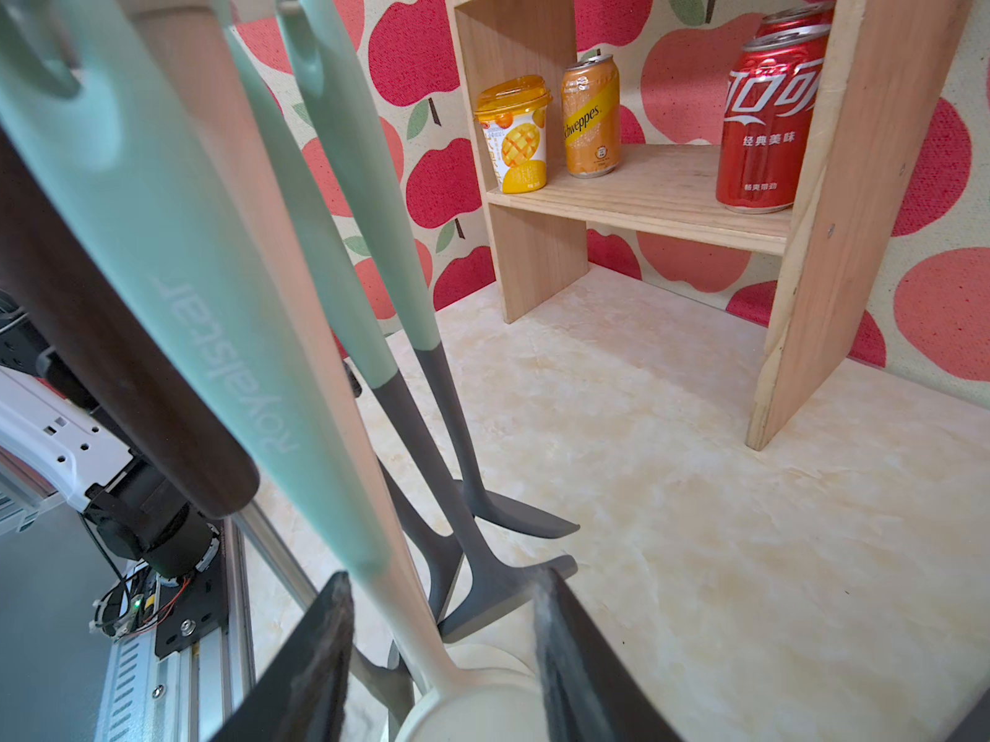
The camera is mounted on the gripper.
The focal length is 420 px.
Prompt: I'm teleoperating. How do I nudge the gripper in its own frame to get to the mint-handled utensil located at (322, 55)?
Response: Left 1.1 inches, up 4.0 inches and forward 1.9 inches.

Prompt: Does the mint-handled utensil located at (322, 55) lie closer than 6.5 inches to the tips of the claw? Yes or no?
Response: Yes.

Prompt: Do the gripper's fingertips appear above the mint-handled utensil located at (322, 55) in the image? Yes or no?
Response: No.

